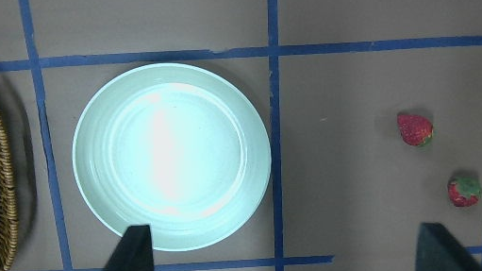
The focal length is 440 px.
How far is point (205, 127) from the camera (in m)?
0.45
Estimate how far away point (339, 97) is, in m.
0.46
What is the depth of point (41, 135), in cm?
45.8
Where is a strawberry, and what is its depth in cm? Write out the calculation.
Pixel: (415, 127)
Edges: (399, 129), (432, 129)
Size in pixels = 432 - 399 = 33 px
True size ≈ 3.1 cm
Distance from the camera = focal length * true size / size in pixels = 440 * 3.1 / 33 = 41.3 cm
